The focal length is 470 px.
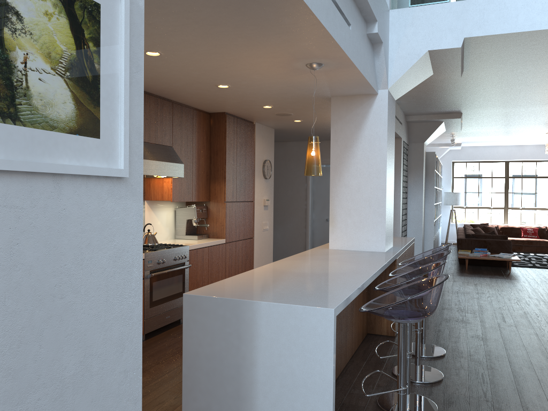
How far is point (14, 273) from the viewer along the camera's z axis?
0.93 metres

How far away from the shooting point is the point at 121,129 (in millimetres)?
1205

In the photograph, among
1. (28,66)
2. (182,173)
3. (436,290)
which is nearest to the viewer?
(28,66)

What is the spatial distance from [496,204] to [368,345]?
11701 millimetres

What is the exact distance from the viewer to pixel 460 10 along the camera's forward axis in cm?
462

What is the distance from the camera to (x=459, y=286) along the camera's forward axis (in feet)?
25.2

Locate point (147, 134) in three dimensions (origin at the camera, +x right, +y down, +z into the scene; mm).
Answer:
(-1320, -745, 4949)

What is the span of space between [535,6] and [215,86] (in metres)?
3.08

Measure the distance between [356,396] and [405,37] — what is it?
3463mm

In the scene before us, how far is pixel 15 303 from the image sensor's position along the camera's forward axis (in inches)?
37.0

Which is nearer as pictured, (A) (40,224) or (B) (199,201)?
(A) (40,224)

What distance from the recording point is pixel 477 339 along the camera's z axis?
481cm

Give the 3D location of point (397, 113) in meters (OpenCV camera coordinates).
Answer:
(2.10, -1.56, 8.04)

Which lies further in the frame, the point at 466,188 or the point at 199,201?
the point at 466,188

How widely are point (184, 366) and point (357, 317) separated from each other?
6.97 ft

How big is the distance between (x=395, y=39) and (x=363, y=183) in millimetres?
1508

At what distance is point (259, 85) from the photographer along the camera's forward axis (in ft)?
15.2

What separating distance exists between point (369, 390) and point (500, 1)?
147 inches

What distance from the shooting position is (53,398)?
3.39ft

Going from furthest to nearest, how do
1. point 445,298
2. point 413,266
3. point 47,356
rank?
1. point 445,298
2. point 413,266
3. point 47,356

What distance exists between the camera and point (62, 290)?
1.05m

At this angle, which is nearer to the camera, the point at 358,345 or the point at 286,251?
the point at 358,345

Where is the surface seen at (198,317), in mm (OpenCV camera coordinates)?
(-435, 643, 2723)
